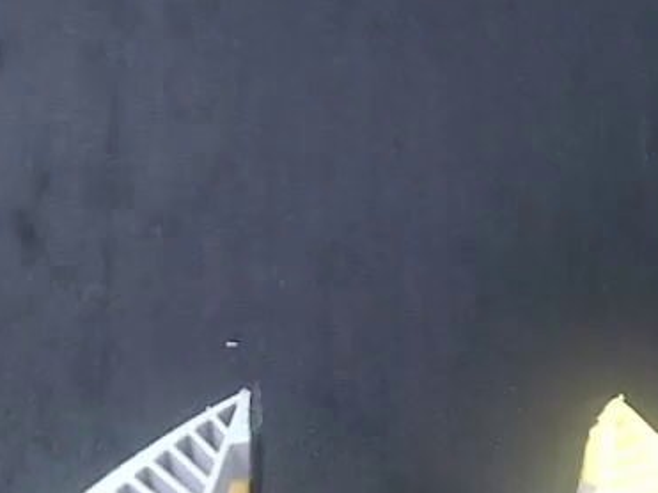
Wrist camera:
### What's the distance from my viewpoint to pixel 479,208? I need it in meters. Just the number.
0.274

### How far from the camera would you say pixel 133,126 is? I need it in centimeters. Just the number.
28.4

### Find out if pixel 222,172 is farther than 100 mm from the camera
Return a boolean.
True

